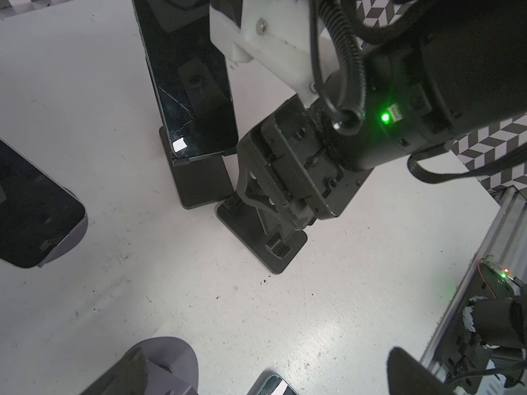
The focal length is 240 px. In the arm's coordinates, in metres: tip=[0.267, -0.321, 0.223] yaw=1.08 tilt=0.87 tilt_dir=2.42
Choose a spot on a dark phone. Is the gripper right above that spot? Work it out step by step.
Dark phone: at (187, 64)
Going straight down, the gripper lands at: (211, 329)
Offset right in the picture ≈ -0.049 m
Offset up in the picture ≈ 0.224 m
Picture right, in the arm's axes = (cos(yaw), sin(yaw)) = (cos(1.08), sin(1.08)) = (0.471, 0.882)
Picture up, in the arm's axes = (-sin(yaw), cos(yaw)) = (-0.882, 0.471)
Move = offset right × picture right + offset up × picture up = -0.049 × (0.471, 0.882) + 0.224 × (-0.882, 0.471) = (-0.221, 0.062) m
Goal = tip + move = (0.267, -0.321) + (-0.221, 0.062) = (0.046, -0.259) m
Length of the move = √((-0.221)² + 0.062²) = 0.230 m
Lined up (within 0.02 m)? 0.230 ≥ 0.02, so no
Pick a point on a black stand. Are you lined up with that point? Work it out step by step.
Black stand: at (201, 178)
Going straight down, the gripper lands at: (211, 329)
Offset right in the picture ≈ -0.026 m
Offset up in the picture ≈ 0.176 m
Picture right, in the arm's axes = (cos(yaw), sin(yaw)) = (cos(1.08), sin(1.08)) = (0.471, 0.882)
Picture up, in the arm's axes = (-sin(yaw), cos(yaw)) = (-0.882, 0.471)
Move = offset right × picture right + offset up × picture up = -0.026 × (0.471, 0.882) + 0.176 × (-0.882, 0.471) = (-0.167, 0.060) m
Goal = tip + move = (0.267, -0.321) + (-0.167, 0.060) = (0.100, -0.261) m
Length of the move = √((-0.167)² + 0.060²) = 0.177 m
Lined up (within 0.02 m)? 0.177 ≥ 0.02, so no
